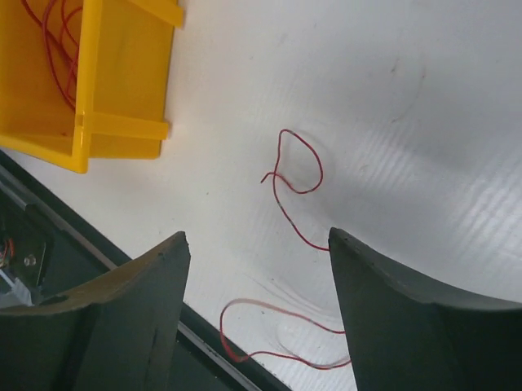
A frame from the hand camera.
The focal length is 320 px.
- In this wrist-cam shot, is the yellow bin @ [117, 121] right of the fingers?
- No
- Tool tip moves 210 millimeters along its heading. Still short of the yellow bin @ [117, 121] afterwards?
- No
